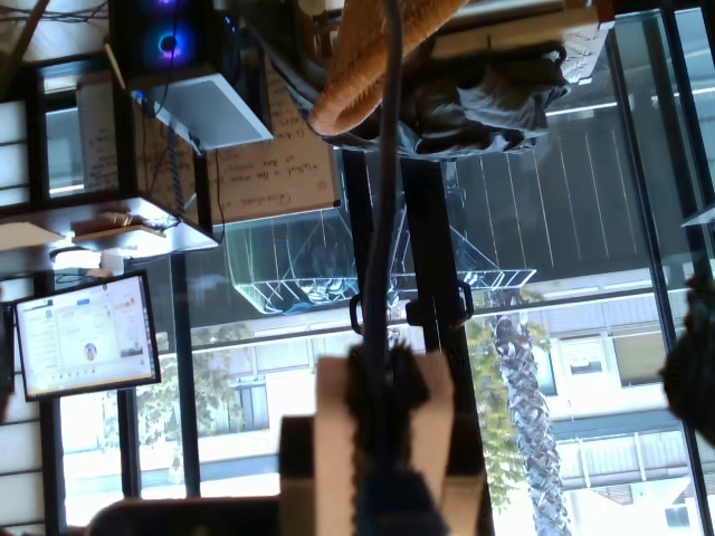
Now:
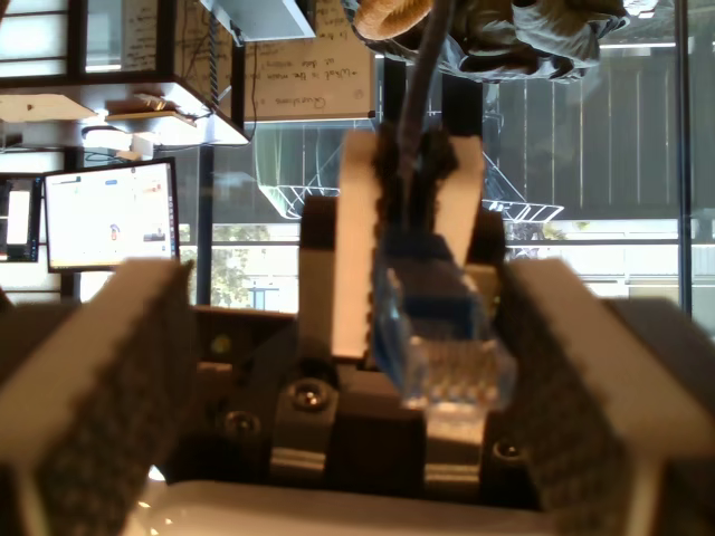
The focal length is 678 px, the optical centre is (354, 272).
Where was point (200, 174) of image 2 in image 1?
[173, 281]
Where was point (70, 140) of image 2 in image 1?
[39, 264]
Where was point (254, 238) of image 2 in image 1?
[234, 336]
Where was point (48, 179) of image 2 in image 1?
[19, 306]
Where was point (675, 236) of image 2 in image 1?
[649, 284]
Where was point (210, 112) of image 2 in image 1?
[177, 221]
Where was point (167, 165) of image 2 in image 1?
[138, 278]
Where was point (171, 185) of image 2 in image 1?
[145, 297]
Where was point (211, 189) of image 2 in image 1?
[186, 294]
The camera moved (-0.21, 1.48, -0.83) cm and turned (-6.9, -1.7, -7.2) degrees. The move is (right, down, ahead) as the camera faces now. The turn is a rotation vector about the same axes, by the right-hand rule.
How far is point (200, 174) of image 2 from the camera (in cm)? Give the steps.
In image 1: (173, 281)
Lens distortion: small
With the camera's turn undone = (173, 281) rotated by (6.9, 1.7, 7.2) degrees = (198, 178)
Shift in y = 178 - 174 = 4 px, too small to triangulate
Depth by eye ≈ 263.7 cm
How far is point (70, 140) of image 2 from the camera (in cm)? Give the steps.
In image 1: (39, 264)
Lens distortion: small
With the camera's turn undone = (39, 264) rotated by (6.9, 1.7, 7.2) degrees = (68, 144)
Shift in y = 144 - 140 = 4 px, too small to triangulate
Depth by eye ≈ 208.1 cm
